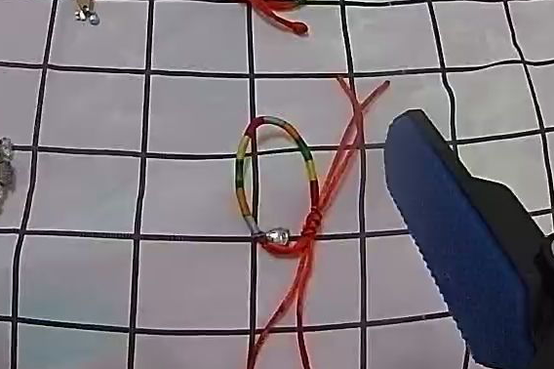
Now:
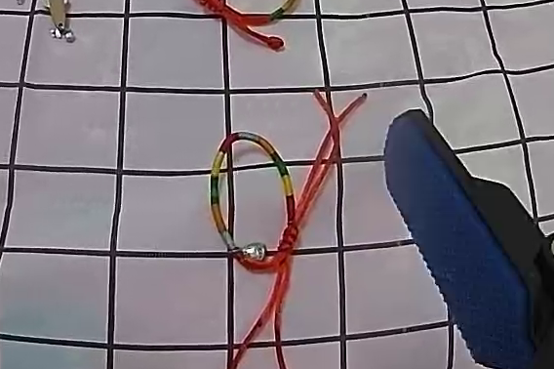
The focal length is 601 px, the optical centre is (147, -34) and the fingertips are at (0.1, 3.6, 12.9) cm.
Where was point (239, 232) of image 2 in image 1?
[262, 217]
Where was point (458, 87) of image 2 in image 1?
[478, 76]
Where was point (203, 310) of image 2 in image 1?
[226, 295]
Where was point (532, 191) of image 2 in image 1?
[550, 180]
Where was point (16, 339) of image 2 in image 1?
[37, 323]
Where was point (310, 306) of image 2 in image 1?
[331, 291]
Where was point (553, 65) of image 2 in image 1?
out of view
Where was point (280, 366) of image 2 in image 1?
[301, 352]
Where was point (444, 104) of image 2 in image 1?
[464, 94]
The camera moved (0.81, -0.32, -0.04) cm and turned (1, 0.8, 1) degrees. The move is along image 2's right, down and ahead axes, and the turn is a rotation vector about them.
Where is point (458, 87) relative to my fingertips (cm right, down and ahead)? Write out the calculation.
In image 1: (478, 76)
Lens distortion: too large to triangulate
Estimated depth ≈ 25.8 cm
Right of the camera ≈ 15.1 cm
Down from the camera ≈ 5.8 cm
Offset = (right, down, depth) - fingertips = (15.1, 5.8, 25.8) - (0.1, 3.6, 12.9) = (15.0, 2.2, 12.9) cm
Between the fingers? no
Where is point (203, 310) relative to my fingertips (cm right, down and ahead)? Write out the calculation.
In image 1: (226, 295)
Lens distortion: too large to triangulate
Estimated depth ≈ 21.0 cm
Right of the camera ≈ 2.2 cm
Down from the camera ≈ 13.7 cm
Offset = (right, down, depth) - fingertips = (2.2, 13.7, 21.0) - (0.1, 3.6, 12.9) = (2.1, 10.1, 8.1) cm
Between the fingers? no
